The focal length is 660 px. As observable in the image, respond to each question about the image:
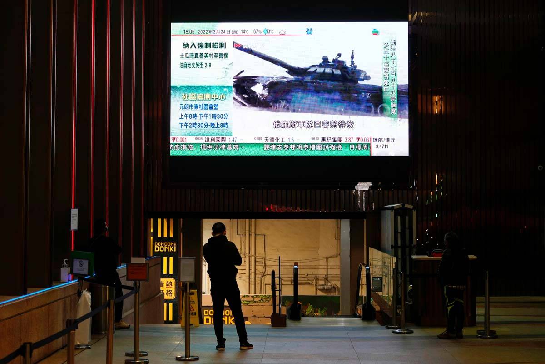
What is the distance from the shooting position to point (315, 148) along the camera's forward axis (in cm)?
1303

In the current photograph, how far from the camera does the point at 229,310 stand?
19766 millimetres

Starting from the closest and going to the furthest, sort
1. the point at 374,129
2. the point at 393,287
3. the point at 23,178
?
the point at 23,178 → the point at 393,287 → the point at 374,129

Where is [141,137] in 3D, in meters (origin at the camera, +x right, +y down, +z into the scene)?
(-2.65, -0.91, 13.45)

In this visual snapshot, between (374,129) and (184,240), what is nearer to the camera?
(374,129)

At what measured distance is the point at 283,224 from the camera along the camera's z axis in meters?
20.3

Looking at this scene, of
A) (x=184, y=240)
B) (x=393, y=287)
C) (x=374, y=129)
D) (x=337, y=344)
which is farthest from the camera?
(x=184, y=240)

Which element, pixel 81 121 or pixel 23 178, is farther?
pixel 81 121

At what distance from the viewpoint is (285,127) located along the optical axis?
514 inches

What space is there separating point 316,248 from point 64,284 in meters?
12.7

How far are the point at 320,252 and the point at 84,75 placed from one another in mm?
11551

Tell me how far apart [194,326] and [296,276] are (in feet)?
7.13

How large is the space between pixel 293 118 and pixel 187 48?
2.54 meters

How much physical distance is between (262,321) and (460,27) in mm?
10325

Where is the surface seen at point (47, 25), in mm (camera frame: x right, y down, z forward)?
(-2751, -1908, 8109)

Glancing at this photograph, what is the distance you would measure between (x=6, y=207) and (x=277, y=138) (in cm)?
678

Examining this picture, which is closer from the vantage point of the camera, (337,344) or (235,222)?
(337,344)

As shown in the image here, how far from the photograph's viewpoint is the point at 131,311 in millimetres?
11578

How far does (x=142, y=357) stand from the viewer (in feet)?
24.6

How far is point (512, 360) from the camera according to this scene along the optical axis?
7.41 meters

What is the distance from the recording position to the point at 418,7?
13.7 meters

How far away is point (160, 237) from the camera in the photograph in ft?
53.8

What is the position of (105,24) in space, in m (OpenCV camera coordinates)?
(-2.87, -2.70, 11.39)
